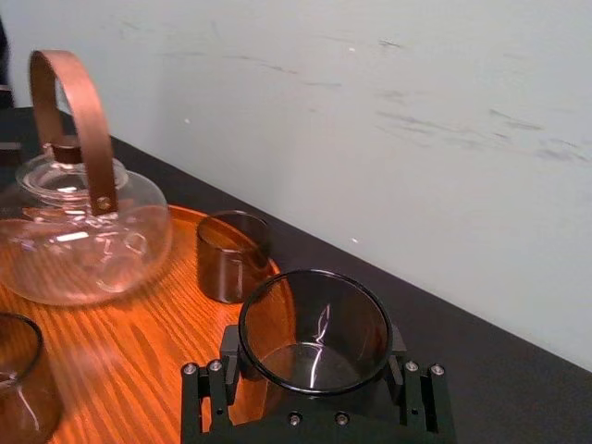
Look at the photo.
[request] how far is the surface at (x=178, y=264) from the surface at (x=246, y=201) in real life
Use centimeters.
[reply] 17.7 centimeters
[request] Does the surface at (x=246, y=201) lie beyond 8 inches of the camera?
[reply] yes
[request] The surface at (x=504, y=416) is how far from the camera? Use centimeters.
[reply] 26.9 centimeters
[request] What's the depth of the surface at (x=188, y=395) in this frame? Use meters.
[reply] 0.143 meters
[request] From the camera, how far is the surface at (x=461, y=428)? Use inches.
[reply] 10.1 inches
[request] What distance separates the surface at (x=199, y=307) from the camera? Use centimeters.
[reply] 31.9 centimeters
